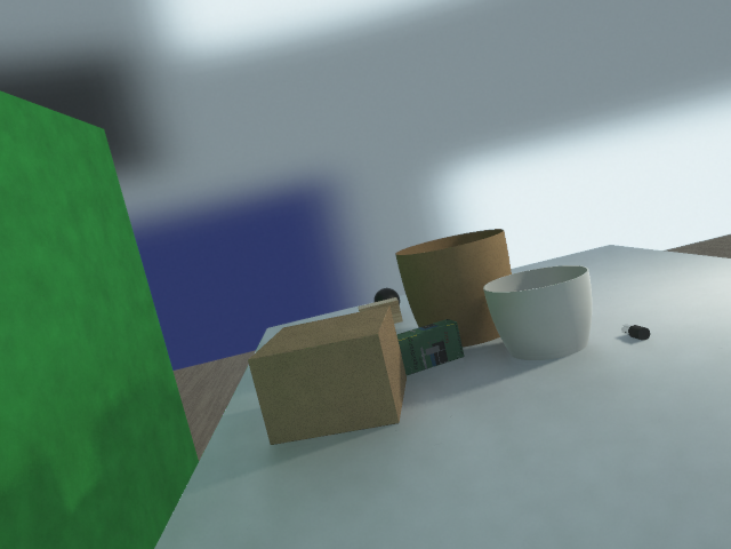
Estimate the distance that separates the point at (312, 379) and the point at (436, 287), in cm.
25.7
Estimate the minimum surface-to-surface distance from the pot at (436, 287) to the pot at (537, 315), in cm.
1.9
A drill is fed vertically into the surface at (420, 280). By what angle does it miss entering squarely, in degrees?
88
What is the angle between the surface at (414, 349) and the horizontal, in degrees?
90
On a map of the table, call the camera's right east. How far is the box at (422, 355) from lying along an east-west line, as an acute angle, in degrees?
16
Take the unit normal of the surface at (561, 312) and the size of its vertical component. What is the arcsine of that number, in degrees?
7
